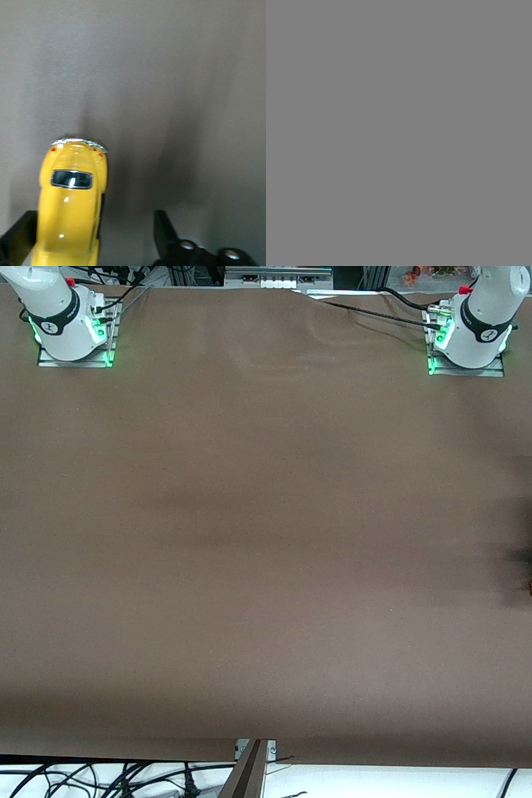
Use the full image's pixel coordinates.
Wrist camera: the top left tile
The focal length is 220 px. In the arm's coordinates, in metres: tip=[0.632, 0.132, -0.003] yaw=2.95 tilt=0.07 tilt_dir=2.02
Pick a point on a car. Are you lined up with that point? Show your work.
Car: pixel (72, 205)
Spot straight below the gripper: (96, 216)
Offset right in the picture ≈ -0.013 m
Offset up in the picture ≈ 0.024 m
Picture right, in the arm's axes = (cos(yaw), sin(yaw)) = (cos(2.95), sin(2.95)) = (-0.982, 0.190)
Picture up, in the arm's axes = (-sin(yaw), cos(yaw)) = (-0.190, -0.982)
Move = offset right × picture right + offset up × picture up = -0.013 × (-0.982, 0.190) + 0.024 × (-0.190, -0.982) = (0.008, -0.026) m
Target = tip + move = (0.632, 0.132) + (0.008, -0.026) = (0.640, 0.106) m
Length of the move = √(0.008² + (-0.026)²) = 0.027 m
Lined up (within 0.02 m)? 0.027 ≥ 0.02, so no
